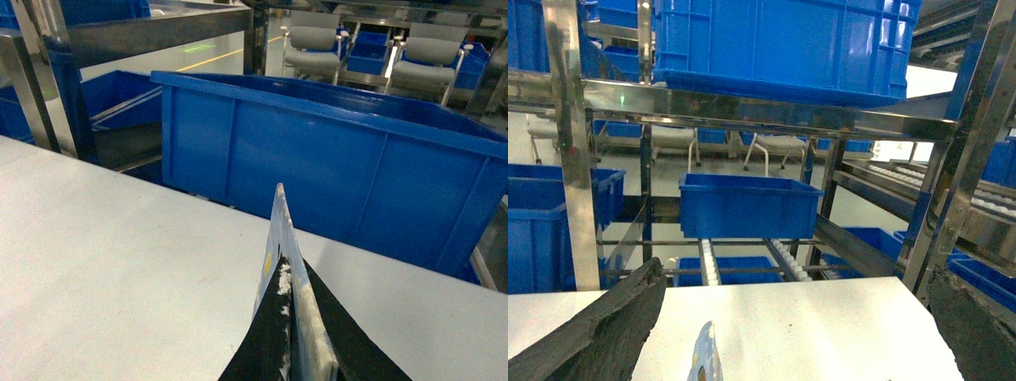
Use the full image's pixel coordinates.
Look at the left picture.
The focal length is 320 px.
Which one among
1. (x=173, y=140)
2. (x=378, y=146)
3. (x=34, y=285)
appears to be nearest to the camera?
(x=34, y=285)

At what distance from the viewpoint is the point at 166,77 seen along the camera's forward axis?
43.6cm

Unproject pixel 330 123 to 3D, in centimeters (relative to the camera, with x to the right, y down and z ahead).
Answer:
(8.0, -8.6, 37.4)

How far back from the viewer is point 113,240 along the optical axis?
13.29 inches

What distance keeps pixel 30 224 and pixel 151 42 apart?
1.524 feet

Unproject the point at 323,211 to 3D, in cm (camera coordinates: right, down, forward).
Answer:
(8.0, 1.9, 42.2)

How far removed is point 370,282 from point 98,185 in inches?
13.72

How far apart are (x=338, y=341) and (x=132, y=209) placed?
359 millimetres

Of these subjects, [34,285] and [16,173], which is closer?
[34,285]

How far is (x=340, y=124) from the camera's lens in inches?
14.56

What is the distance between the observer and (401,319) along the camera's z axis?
0.280 metres

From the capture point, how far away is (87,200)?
391 millimetres

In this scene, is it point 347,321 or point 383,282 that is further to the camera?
point 383,282

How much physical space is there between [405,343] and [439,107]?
75.3cm

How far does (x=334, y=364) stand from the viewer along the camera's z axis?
0.063 m

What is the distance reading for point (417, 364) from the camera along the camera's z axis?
24.7 cm

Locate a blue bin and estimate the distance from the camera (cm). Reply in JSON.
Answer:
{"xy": [334, 166], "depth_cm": 39.3}

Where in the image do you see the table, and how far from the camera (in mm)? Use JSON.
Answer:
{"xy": [110, 261], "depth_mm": 312}

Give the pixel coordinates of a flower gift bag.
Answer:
(273, 261)

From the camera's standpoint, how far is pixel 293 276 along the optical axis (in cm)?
8.8
